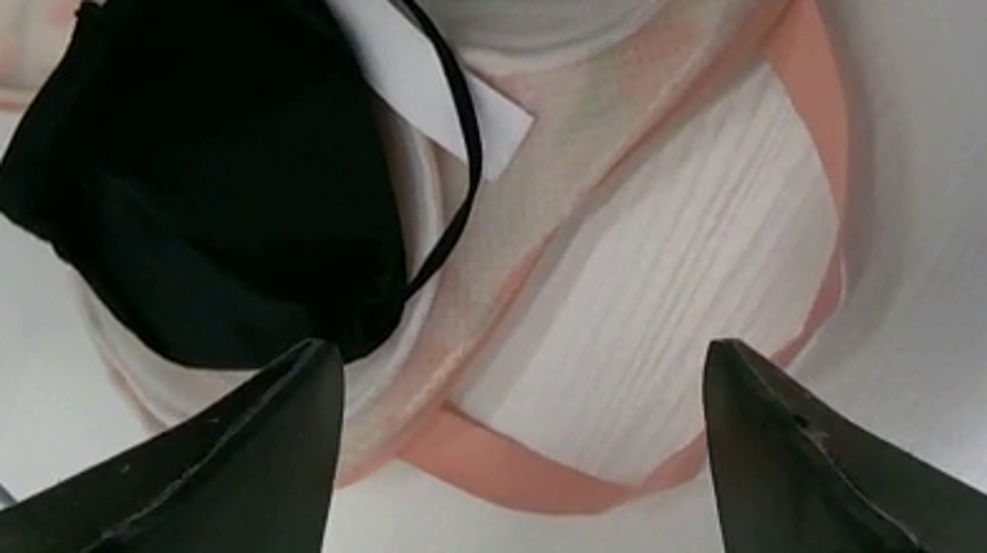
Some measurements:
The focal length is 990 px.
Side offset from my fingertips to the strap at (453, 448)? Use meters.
left by 0.025
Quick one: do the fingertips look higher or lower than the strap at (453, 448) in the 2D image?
higher
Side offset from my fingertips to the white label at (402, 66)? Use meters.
left by 0.036
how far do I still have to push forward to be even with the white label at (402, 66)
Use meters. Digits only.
0.135
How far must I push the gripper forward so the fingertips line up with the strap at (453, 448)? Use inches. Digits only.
2.6
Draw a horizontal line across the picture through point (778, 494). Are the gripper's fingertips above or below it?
above
